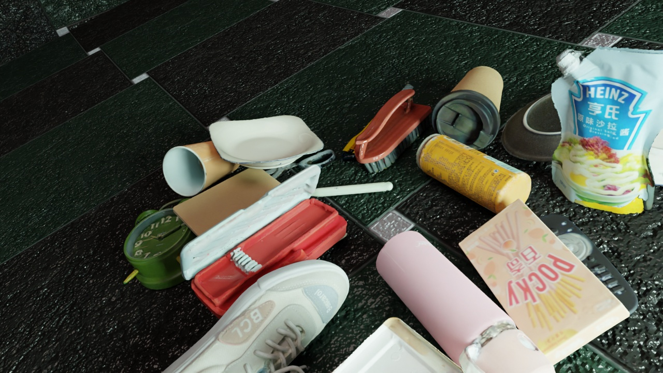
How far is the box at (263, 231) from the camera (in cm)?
55.8
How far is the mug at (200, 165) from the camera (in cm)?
76.8
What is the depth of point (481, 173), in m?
0.574
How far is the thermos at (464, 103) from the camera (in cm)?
68.9
